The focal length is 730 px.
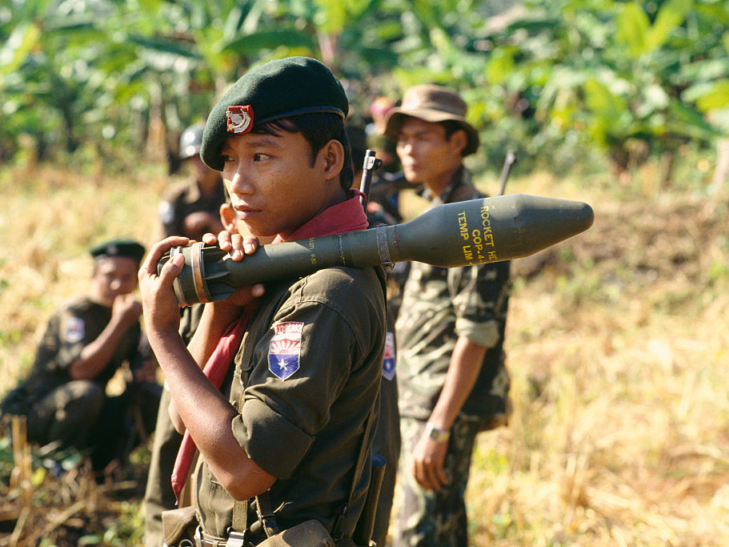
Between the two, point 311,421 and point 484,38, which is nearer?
point 311,421

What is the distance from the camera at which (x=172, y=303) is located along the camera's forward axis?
5.40 ft

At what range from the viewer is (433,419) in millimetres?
2929

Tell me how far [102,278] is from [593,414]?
3.40 meters

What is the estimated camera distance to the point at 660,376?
594 centimetres

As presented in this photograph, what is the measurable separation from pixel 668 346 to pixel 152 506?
16.9ft

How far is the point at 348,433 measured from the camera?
1626mm

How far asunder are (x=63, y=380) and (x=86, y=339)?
31cm

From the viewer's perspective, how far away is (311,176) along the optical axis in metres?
1.68

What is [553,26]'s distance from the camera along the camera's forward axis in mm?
13832

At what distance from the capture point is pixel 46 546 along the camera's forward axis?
343cm

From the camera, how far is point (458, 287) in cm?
296

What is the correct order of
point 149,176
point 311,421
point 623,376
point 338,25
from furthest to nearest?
1. point 149,176
2. point 338,25
3. point 623,376
4. point 311,421

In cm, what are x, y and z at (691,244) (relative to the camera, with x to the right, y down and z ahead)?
(364, -32, 822)

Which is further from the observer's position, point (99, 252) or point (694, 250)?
point (694, 250)

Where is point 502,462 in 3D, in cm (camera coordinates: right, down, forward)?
(84, 115, 448)

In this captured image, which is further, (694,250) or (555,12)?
(555,12)

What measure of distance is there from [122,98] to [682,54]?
9629mm

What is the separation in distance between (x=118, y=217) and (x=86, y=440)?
6.30m

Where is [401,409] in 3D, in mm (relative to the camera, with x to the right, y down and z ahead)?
(161, 595, 3208)

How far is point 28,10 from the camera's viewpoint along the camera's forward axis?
14.3 metres

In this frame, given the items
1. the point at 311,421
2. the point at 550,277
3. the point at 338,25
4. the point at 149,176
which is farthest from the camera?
the point at 149,176

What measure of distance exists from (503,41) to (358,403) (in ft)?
54.2
